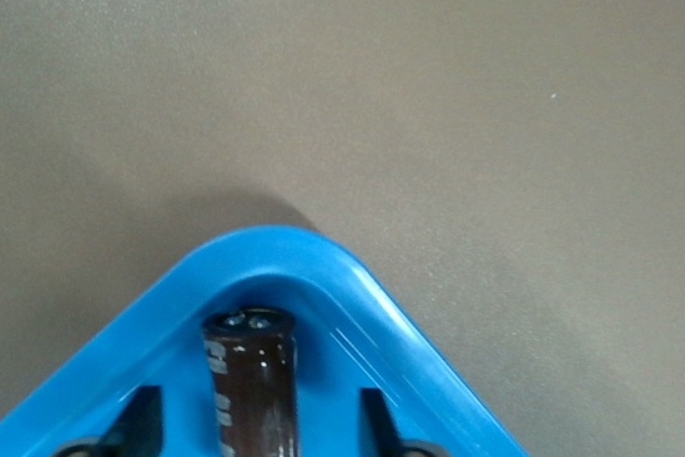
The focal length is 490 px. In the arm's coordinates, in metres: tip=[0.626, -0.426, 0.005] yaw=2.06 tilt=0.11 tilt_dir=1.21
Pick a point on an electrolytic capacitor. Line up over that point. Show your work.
Electrolytic capacitor: pixel (256, 420)
Spot straight below the gripper: (259, 425)
Offset right in the image ≈ 0.000 m
Offset up in the image ≈ 0.015 m
Image right, in the arm's axes = (cos(yaw), sin(yaw)) = (cos(2.06), sin(2.06)) = (-0.470, 0.883)
Image up, in the arm's axes = (-sin(yaw), cos(yaw)) = (-0.883, -0.470)
Move = offset right * image right + offset up * image up = 0.000 * (-0.470, 0.883) + 0.015 * (-0.883, -0.470) = (-0.013, -0.007) m
New position = tip + move = (0.626, -0.426) + (-0.013, -0.007) = (0.613, -0.433) m
Length of the move = sqrt((-0.013)^2 + (-0.007)^2) = 0.015 m
Lined up to begin with (within 0.02 m)? 0.015 < 0.02, so yes
